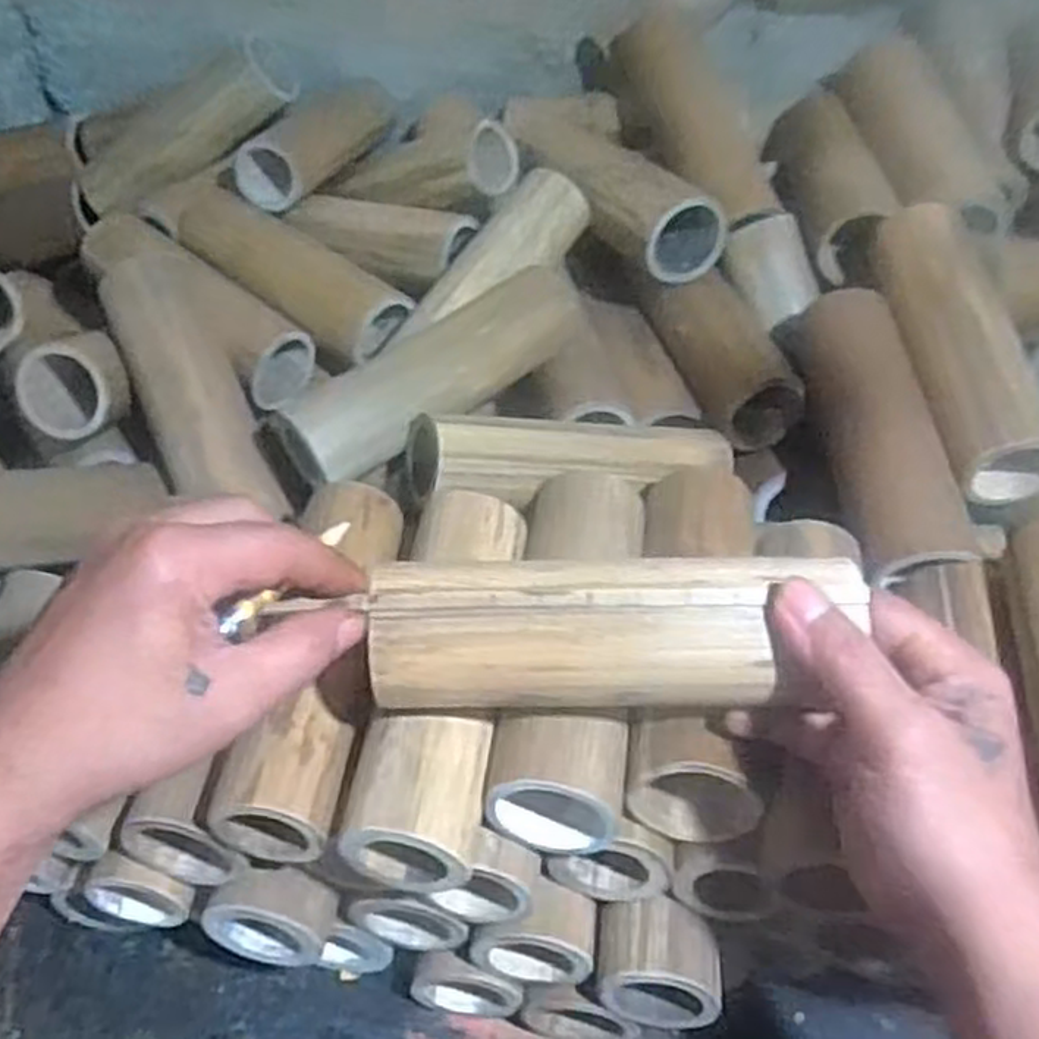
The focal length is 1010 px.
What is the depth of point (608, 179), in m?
0.637
